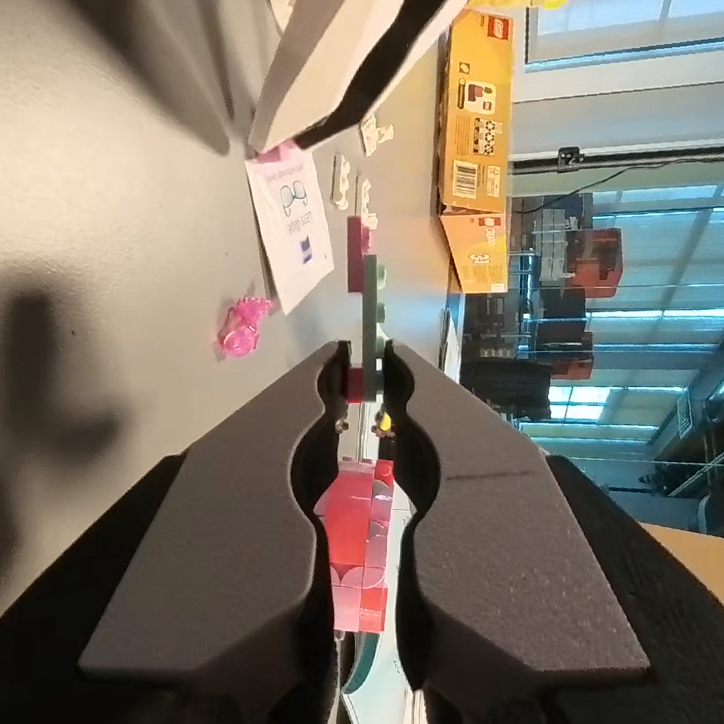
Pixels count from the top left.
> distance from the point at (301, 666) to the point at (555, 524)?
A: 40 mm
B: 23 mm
A
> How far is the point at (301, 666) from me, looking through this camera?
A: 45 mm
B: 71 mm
B
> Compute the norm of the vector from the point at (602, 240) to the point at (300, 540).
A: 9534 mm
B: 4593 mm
B
